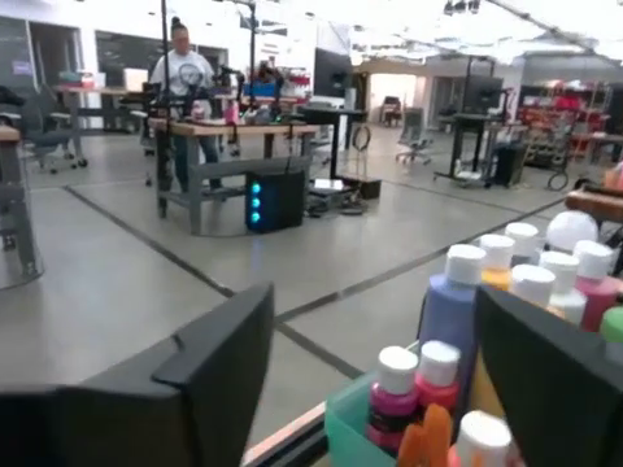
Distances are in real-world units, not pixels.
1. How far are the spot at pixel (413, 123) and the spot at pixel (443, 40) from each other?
~115 cm
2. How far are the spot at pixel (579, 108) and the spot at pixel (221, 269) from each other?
~526 cm
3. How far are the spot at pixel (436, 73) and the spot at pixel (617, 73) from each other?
~225 cm
